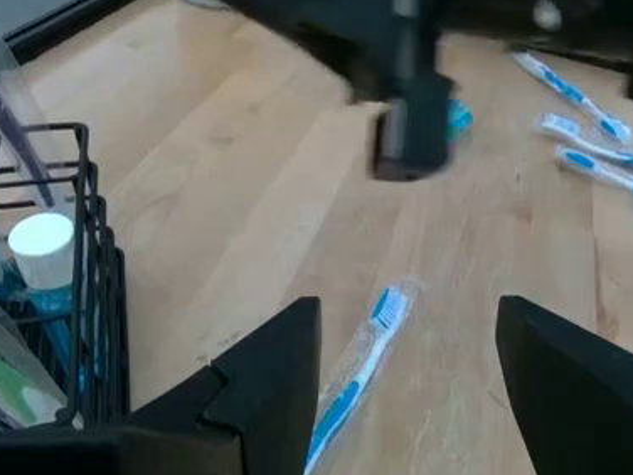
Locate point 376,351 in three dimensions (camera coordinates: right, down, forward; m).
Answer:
(0.033, 0.062, 0.300)

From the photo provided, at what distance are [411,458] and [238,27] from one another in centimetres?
46.2

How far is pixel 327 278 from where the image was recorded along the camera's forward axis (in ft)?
1.11

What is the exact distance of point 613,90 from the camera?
548 millimetres

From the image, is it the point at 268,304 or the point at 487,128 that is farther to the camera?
the point at 487,128

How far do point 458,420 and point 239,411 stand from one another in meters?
0.24

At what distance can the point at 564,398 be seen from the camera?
7.6 centimetres

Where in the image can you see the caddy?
(17,307)

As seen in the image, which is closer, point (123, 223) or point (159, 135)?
point (123, 223)

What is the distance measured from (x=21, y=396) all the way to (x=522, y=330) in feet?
0.55

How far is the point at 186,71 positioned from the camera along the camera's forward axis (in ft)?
1.62

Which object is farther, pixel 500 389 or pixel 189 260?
pixel 189 260

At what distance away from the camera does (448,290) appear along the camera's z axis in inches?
13.31

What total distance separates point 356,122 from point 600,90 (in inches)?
11.12

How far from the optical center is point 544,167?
43.9 centimetres

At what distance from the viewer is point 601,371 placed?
0.232ft

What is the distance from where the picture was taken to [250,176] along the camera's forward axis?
0.40 m

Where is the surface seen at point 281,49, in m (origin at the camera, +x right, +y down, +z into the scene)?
(-0.034, -0.187, 0.539)
